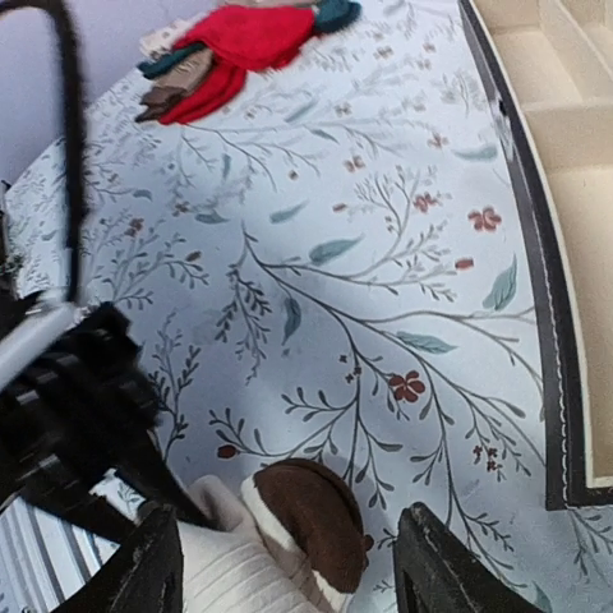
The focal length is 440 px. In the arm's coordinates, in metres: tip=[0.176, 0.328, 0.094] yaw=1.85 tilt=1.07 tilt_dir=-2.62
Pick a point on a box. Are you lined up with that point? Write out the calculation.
Box: pixel (589, 90)
Going straight down, the gripper lands at: (366, 533)
Gap right in the image ≈ 0.169 m
Gap up in the image ≈ 0.196 m
Image right, in the arm's axes = (cos(yaw), sin(yaw)) = (cos(1.85), sin(1.85)) = (-0.276, 0.961)
Image up, in the arm's axes = (-sin(yaw), cos(yaw)) = (-0.961, -0.276)
Move = gap right × image right + gap up × image up = 0.169 × (-0.276, 0.961) + 0.196 × (-0.961, -0.276) = (-0.235, 0.108) m
New position = tip + move = (0.176, 0.328) + (-0.235, 0.108) = (-0.059, 0.436) m
Distance to move = √((-0.235)² + 0.108²) = 0.259 m
Lined up (within 0.02 m)? 0.259 ≥ 0.02, so no
